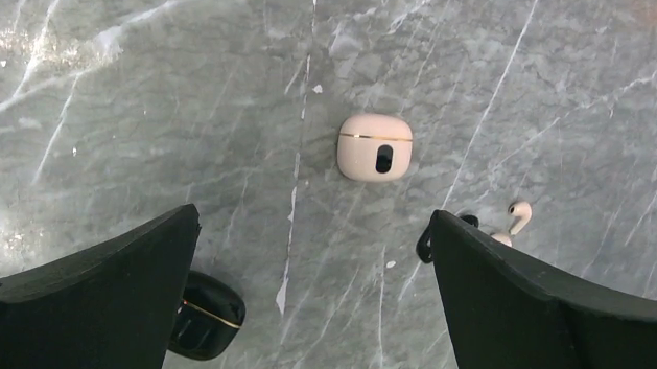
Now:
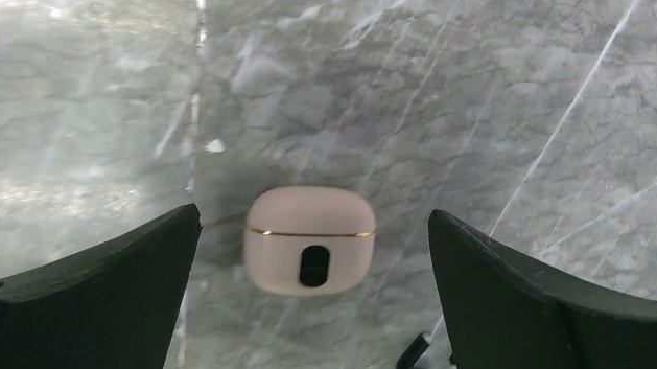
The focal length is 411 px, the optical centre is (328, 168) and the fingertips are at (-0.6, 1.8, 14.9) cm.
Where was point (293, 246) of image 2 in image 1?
[373, 144]
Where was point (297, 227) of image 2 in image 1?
[374, 133]
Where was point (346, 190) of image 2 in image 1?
[394, 117]
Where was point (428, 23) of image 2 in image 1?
[430, 22]
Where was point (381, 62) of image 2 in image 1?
[406, 43]
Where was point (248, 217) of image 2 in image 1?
[341, 130]
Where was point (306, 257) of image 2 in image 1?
[380, 153]
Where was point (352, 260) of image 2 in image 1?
[402, 158]
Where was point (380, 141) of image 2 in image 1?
[406, 91]
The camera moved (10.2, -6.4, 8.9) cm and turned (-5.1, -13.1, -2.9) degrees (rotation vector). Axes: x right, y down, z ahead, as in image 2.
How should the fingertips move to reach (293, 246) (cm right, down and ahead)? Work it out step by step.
Same point in image 1: (373, 144)
Lens distortion: small
Corrected for the turn = (373, 144) rotated by (5.1, 13.1, 2.9) degrees = (475, 109)
Parallax in x = 475 - 293 = 182 px
Pixels from centre = 475 - 328 = 147 px
Depth = (focal length × move right - pixels from centre × move ahead) / parallax = (411 × 10.2 - 147 × 8.9) / 182 = (4192.2 - 1308.3) / 182 = 2883.9 / 182 = 15.8 cm
Right of the camera = (x - centre x) × depth / focal length = (293 - 328) × 15.8 / 411 = -1.3 cm
Down from the camera = (y - centre y) × depth / focal length = (246 - 168) × 15.8 / 411 = 3.0 cm
From the fingertips = (right, down, depth) - fingertips = (-1.3, 3.0, 15.8) - (-0.6, 1.8, 14.9) = (-0.7, 1.2, 0.9) cm
Would the fingertips close on that exact spot? maybe
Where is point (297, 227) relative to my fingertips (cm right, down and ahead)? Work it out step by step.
Same point in image 1: (374, 133)
Lens distortion: small
Corrected for the turn = (374, 133) rotated by (5.1, 13.1, 2.9) degrees = (477, 98)
Parallax in x = 477 - 297 = 180 px
Pixels from centre = 477 - 328 = 149 px
Depth = (focal length × move right - pixels from centre × move ahead) / parallax = (411 × 10.2 - 149 × 8.9) / 180 = (4192.2 - 1326.1) / 180 = 2866.1 / 180 = 15.9 cm
Right of the camera = (x - centre x) × depth / focal length = (297 - 328) × 15.9 / 411 = -1.2 cm
Down from the camera = (y - centre y) × depth / focal length = (227 - 168) × 15.9 / 411 = 2.3 cm
From the fingertips = (right, down, depth) - fingertips = (-1.2, 2.3, 15.9) - (-0.6, 1.8, 14.9) = (-0.6, 0.5, 1.0) cm
Would the fingertips close on that exact spot? maybe
